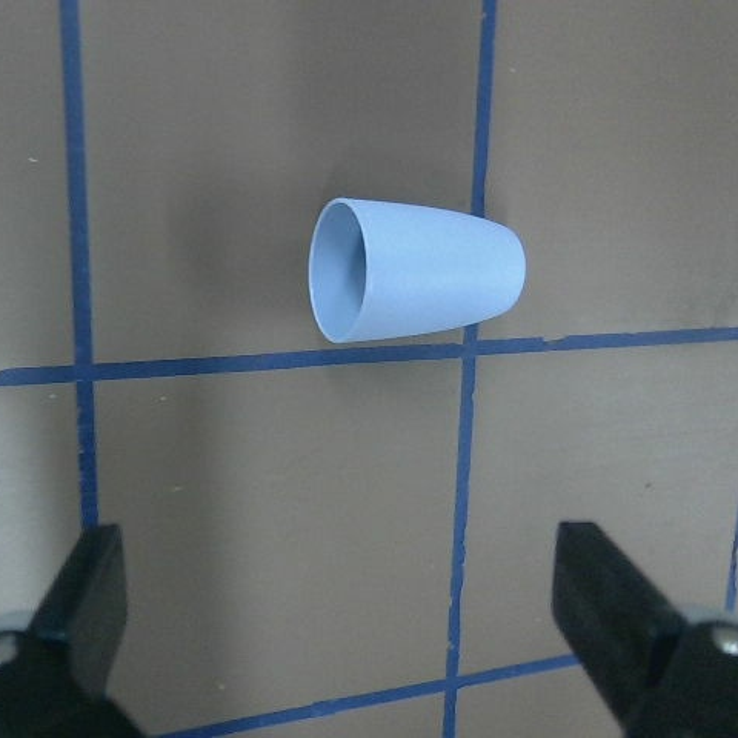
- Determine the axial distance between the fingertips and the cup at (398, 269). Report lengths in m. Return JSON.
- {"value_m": 0.221}
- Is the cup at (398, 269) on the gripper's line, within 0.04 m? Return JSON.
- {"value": false}
